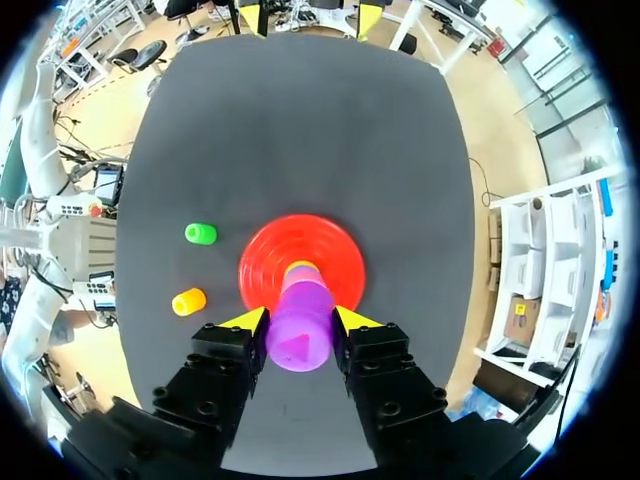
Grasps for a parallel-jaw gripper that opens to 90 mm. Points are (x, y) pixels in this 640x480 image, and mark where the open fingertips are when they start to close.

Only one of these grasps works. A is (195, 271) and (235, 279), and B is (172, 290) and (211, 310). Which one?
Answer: B

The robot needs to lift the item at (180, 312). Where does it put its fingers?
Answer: [[183, 285], [199, 317]]

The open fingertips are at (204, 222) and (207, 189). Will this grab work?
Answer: No

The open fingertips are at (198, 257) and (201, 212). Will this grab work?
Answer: Yes

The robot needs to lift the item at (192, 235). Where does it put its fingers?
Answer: [[201, 251], [206, 217]]

